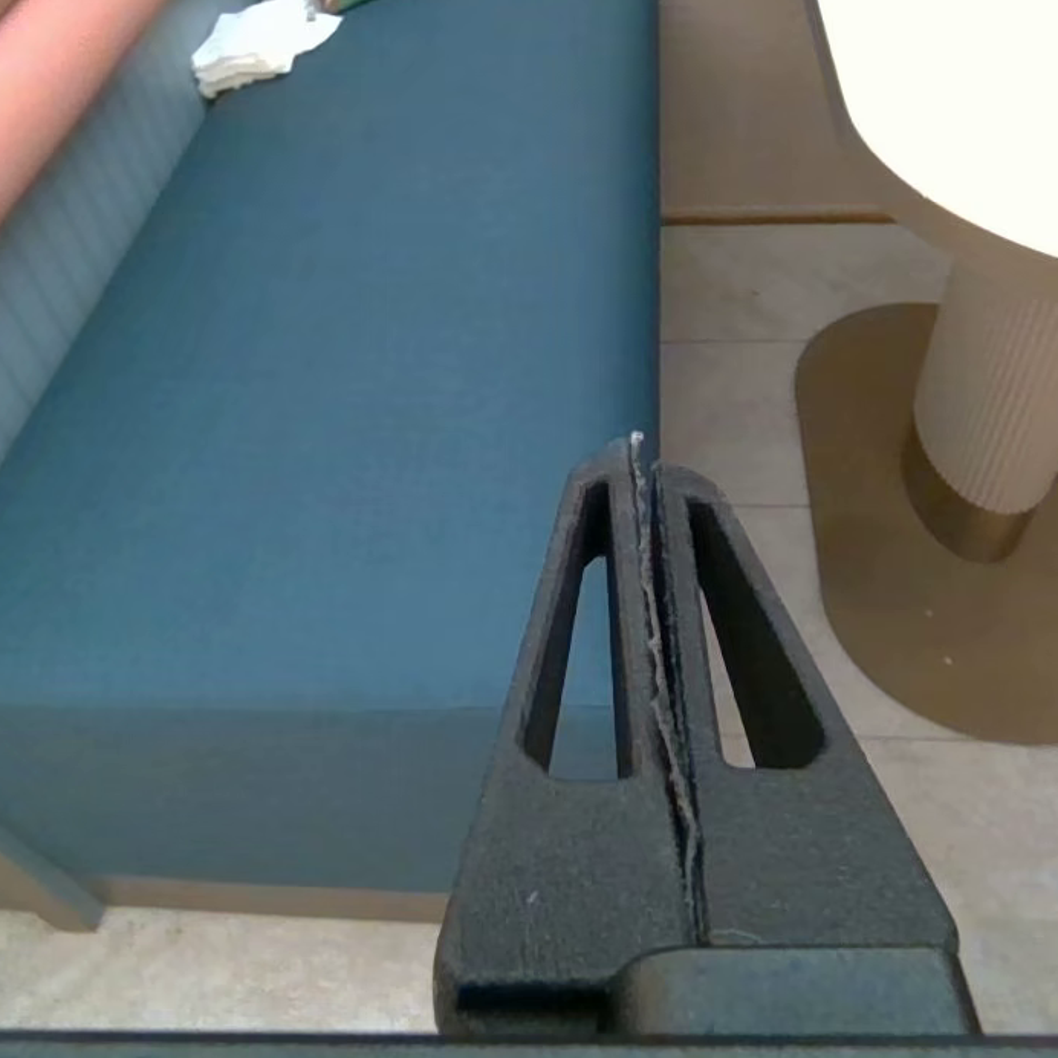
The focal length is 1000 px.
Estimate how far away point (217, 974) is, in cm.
95.5
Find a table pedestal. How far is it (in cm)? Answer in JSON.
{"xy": [994, 597], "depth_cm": 111.9}
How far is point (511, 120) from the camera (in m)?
1.00
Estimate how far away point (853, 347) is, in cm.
139.8
